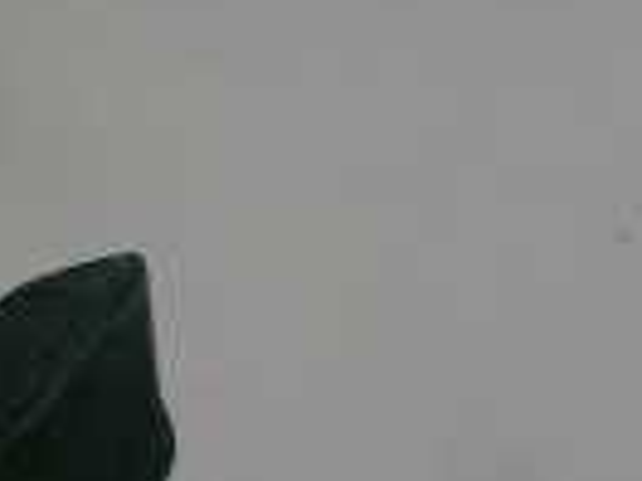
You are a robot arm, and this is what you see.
1. What's the camera depth reading for point column 605, row 327?
23.3 cm.
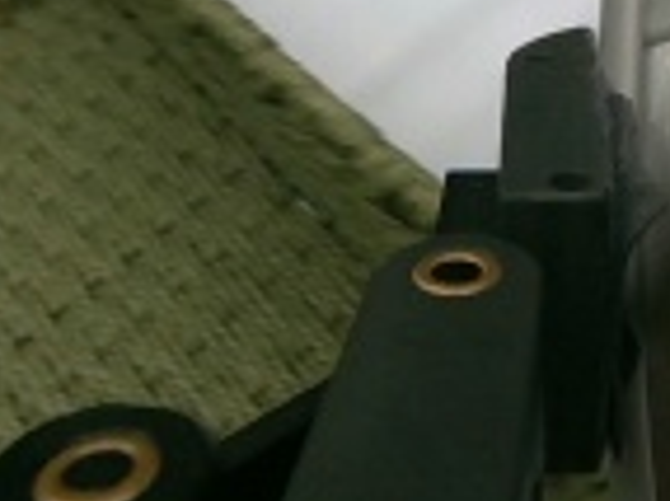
2. What's the camera depth reading for point column 438, row 311?
7.3 cm.
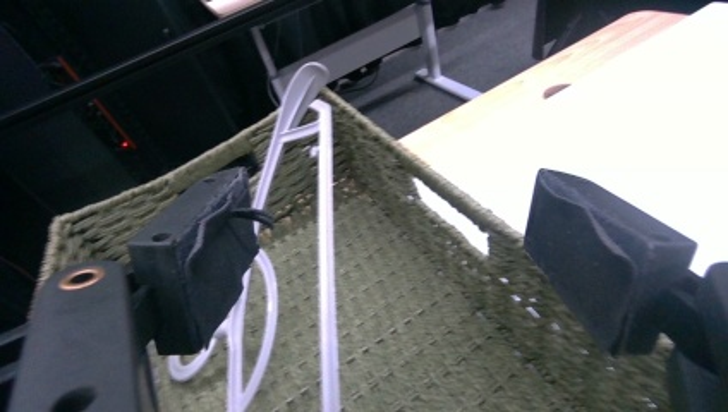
3. What's the camera depth reading for point column 296, row 388?
26.9 cm.
